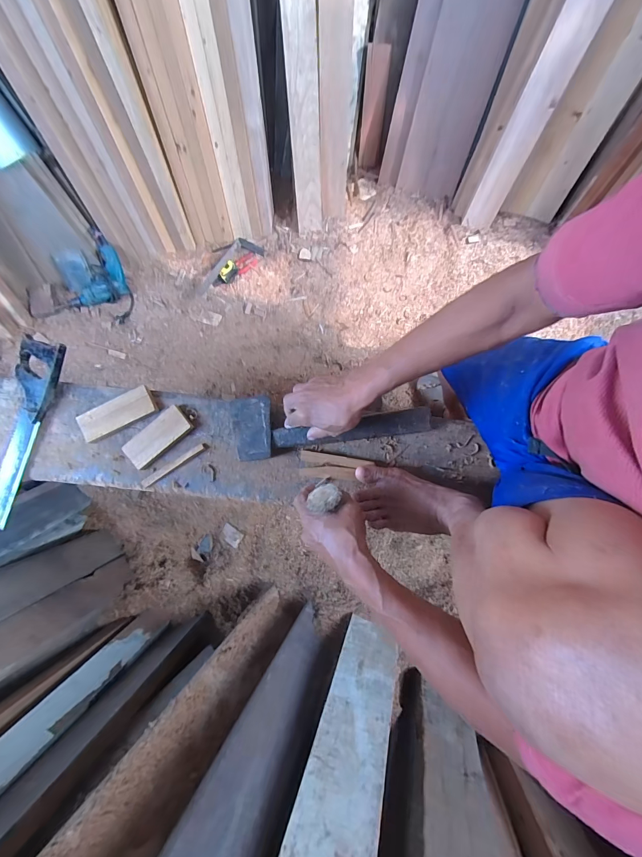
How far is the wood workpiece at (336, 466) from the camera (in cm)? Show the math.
Endpoints: (299, 454), (374, 464)
Actual size ~ 13.0 cm
Size in pixels = sqrt((374 - 299)**2 + (464 - 454)**2) = 76 px
Focal length ~ 350 px
Distance = focal length * actual size / size in pixels = 350 * 13.0 / 76 = 59.9 cm
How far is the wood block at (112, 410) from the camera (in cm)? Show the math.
Endpoints: (80, 431), (152, 396)
Actual size ~ 15.0 cm
Size in pixels = sqrt((152 - 80)**2 + (431 - 396)**2) = 80 px
Distance = focal length * actual size / size in pixels = 350 * 15.0 / 80 = 65.6 cm
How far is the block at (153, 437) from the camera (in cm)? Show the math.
Endpoints: (129, 460), (184, 413)
Actual size ~ 13.3 cm
Size in pixels = sqrt((184 - 129)**2 + (460 - 413)**2) = 72 px
Distance = focal length * actual size / size in pixels = 350 * 13.3 / 72 = 64.7 cm
